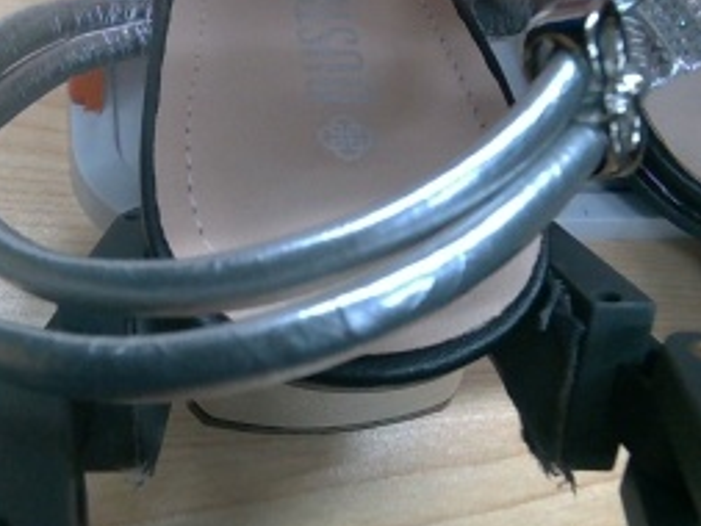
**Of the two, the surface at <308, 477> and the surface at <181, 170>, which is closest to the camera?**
The surface at <181, 170>.

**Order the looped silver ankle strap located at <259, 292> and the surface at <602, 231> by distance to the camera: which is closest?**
The looped silver ankle strap located at <259, 292>.

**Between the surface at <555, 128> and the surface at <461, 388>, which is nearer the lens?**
The surface at <555, 128>.

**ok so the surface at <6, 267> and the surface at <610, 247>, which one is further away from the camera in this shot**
The surface at <610, 247>.

